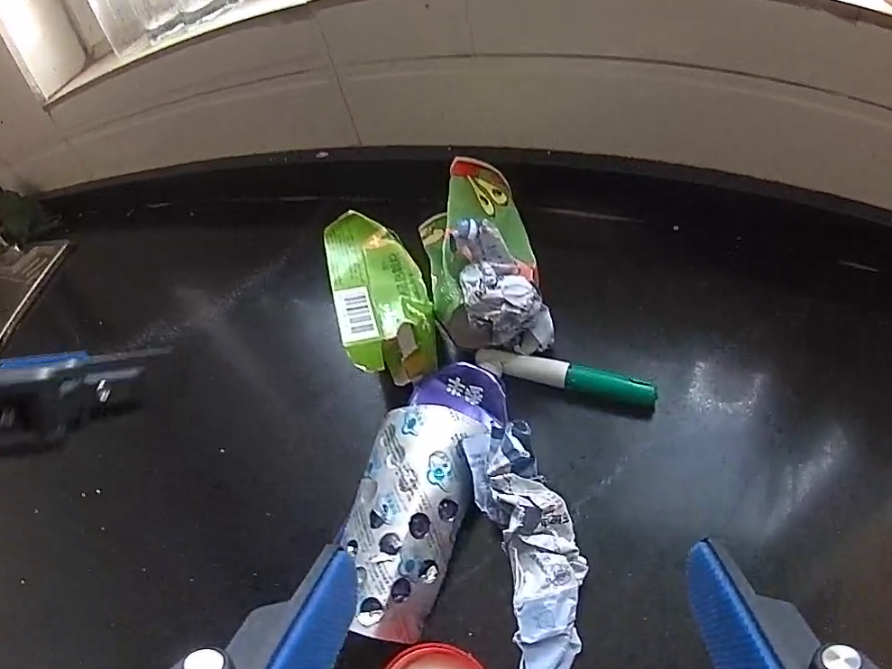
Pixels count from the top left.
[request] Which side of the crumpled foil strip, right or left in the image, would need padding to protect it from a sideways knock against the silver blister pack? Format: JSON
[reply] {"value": "left"}
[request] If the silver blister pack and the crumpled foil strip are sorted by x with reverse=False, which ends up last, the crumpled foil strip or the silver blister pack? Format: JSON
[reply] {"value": "the crumpled foil strip"}
